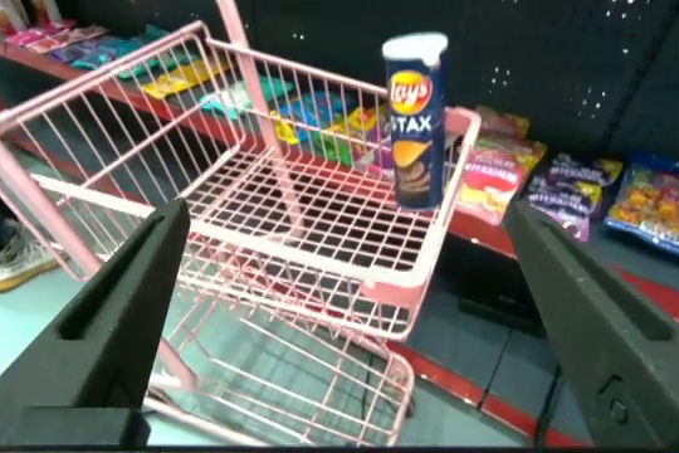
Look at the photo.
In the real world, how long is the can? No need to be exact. 21 centimeters
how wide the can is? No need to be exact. 6 centimeters
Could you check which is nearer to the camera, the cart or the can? The can
